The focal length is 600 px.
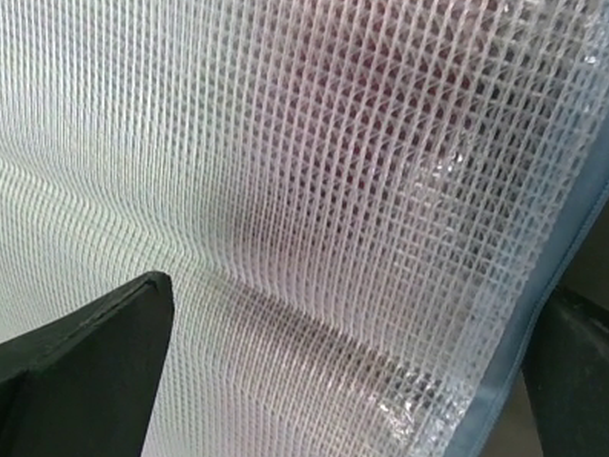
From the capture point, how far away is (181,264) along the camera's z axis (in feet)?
0.593

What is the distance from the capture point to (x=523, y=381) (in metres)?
0.155

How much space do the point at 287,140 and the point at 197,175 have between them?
0.101 ft

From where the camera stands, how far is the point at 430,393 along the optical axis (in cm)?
15.1

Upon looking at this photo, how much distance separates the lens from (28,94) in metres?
0.177

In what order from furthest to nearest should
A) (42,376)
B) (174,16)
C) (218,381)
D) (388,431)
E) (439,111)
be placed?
(218,381), (388,431), (174,16), (439,111), (42,376)

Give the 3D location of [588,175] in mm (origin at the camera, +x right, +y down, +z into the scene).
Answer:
(53, -10, 110)

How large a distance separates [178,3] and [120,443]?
3.76 inches

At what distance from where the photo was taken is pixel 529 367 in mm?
134

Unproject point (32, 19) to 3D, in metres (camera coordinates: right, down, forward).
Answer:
(-0.074, -0.057, 0.164)

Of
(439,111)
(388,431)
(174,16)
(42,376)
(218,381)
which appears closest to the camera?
(42,376)

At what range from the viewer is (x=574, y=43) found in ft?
0.323

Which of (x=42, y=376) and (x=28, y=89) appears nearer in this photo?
(x=42, y=376)

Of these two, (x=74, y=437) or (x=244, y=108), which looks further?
(x=244, y=108)

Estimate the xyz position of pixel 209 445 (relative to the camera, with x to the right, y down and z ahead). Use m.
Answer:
(-0.032, 0.074, 0.209)

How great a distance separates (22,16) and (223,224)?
80mm

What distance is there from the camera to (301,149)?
0.449 feet

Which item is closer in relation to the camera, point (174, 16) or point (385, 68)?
point (385, 68)

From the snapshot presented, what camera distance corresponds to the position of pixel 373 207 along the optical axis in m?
0.134

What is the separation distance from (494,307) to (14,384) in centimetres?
9.4

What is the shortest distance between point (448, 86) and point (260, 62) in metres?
0.043

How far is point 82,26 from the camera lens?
0.509 feet

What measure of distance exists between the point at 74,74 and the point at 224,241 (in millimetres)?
61
